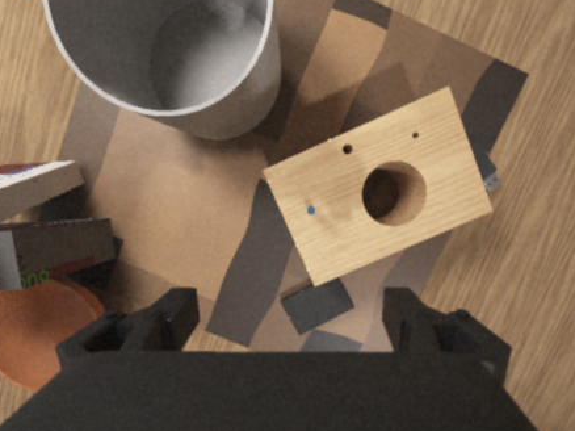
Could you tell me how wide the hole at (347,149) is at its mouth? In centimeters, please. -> 0.7 cm
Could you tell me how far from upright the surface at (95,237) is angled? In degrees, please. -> 0 degrees
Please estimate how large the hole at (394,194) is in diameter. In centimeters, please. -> 4.3 cm
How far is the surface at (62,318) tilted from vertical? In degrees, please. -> 90 degrees
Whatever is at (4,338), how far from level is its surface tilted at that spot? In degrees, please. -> 65 degrees
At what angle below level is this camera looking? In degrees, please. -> 85 degrees
